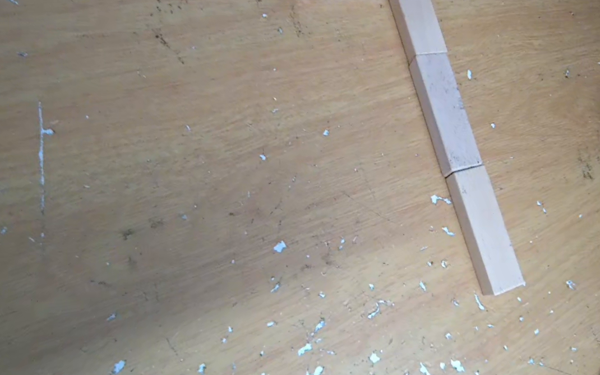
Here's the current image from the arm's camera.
- Estimate the camera's range to the surface at <286, 103>. Answer in a sentence.
- The camera is 10.9 inches from the surface at <286, 103>.
- From the camera's point of view, which is nearer: the surface at <456, 357> or the surface at <240, 58>? Tell me briefly.
- The surface at <456, 357>, it seems.
- In this picture, how far from the camera is the surface at <272, 253>? Tell me briefly.
- Somewhere near 9.6 inches.
- What is the distance between the camera and the surface at <419, 36>? Tell me briefly.
- Approximately 11.5 inches.
- Depth of the surface at <432, 94> from the viewer? Answer in a sentence.
- The camera is 11.0 inches from the surface at <432, 94>.
